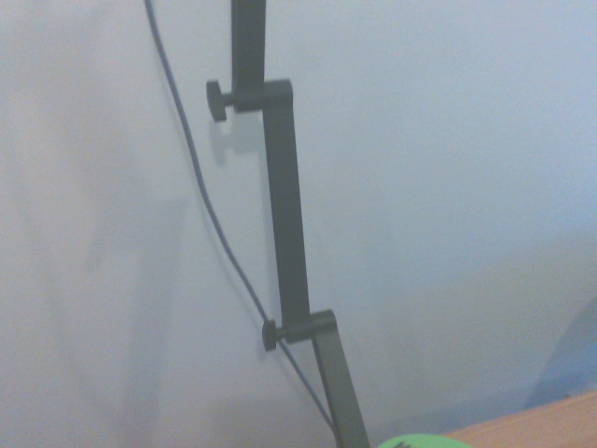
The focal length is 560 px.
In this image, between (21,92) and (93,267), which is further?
(93,267)

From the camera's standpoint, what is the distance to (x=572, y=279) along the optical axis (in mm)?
893

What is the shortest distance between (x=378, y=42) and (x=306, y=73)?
8.8 cm

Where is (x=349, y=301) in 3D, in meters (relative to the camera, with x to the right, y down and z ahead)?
(0.075, 0.099, 0.793)

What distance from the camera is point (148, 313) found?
0.71 m

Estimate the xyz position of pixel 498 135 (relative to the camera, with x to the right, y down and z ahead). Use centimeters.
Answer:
(26.1, -12.3, 73.2)

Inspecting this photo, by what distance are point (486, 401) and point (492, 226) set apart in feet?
1.14

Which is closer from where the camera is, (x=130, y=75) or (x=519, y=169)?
(x=130, y=75)

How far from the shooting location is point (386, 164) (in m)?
0.71

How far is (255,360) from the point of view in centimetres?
78.9

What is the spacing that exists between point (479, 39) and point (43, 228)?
539mm

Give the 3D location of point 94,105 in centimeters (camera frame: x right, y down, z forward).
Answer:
(-20.5, -12.7, 58.0)

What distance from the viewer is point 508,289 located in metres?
0.87

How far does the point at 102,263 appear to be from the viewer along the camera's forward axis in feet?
2.17

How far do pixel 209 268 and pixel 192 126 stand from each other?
18.3 centimetres

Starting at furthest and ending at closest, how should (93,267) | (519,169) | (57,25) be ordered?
(519,169) → (93,267) → (57,25)

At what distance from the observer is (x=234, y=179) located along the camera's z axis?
654 millimetres

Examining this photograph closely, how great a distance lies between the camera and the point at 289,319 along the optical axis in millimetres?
575

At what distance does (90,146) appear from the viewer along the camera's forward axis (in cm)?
59.6

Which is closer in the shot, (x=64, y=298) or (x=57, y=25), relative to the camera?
(x=57, y=25)

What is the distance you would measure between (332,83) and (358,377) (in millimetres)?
454

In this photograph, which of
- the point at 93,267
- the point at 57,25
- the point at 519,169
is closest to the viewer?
the point at 57,25

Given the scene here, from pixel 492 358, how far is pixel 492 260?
193mm
